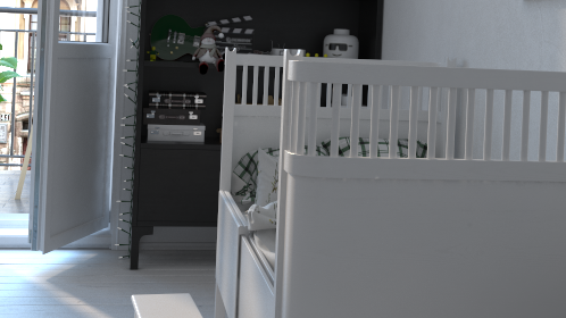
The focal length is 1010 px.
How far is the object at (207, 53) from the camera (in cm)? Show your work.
Endpoints: (214, 26), (220, 70)
Real span ≈ 16.7 cm
Span in pixels = sqrt((220 - 214)^2 + (70 - 26)^2) = 44 px
Depth = focal length * real span / span in pixels = 1010 * 16.7 / 44 = 383.3 cm
